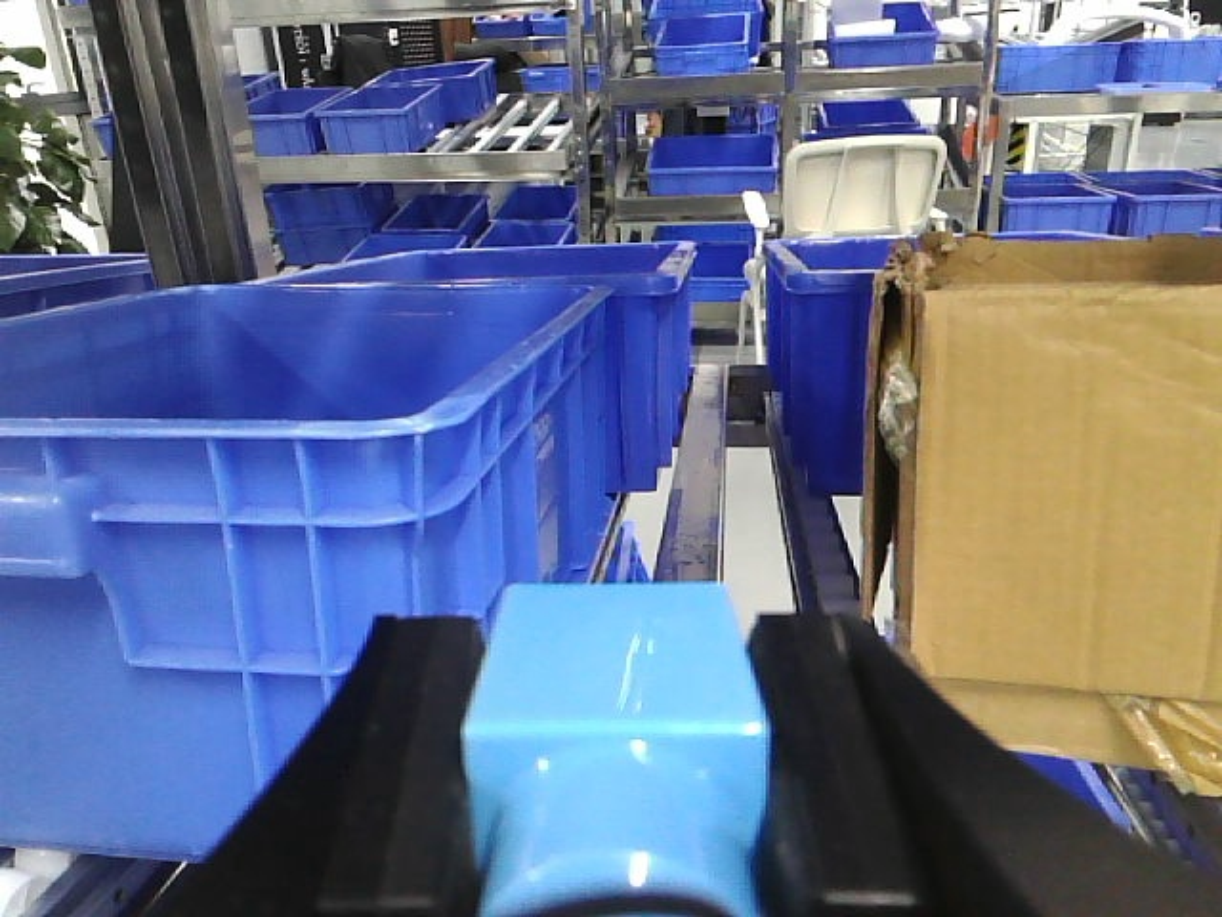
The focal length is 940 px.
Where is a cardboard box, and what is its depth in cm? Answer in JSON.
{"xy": [1051, 505], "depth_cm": 36.2}
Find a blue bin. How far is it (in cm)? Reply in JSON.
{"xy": [231, 488], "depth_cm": 28.7}
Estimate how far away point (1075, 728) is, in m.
0.39
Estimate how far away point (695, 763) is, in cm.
9.1
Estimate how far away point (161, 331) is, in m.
0.65
